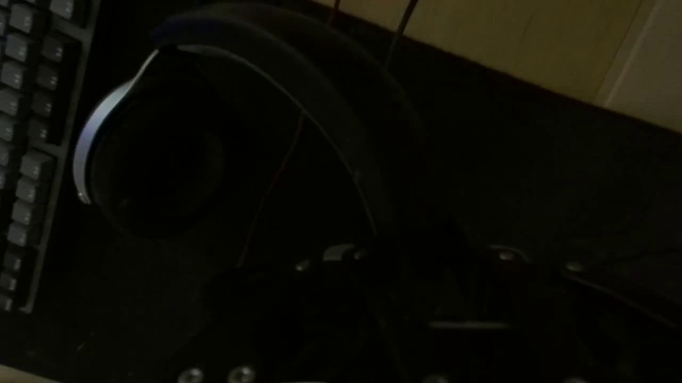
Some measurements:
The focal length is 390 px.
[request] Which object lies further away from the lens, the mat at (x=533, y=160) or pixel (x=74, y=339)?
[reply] pixel (x=74, y=339)
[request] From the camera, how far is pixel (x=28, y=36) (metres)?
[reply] 0.250
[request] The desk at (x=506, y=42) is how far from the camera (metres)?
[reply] 0.274
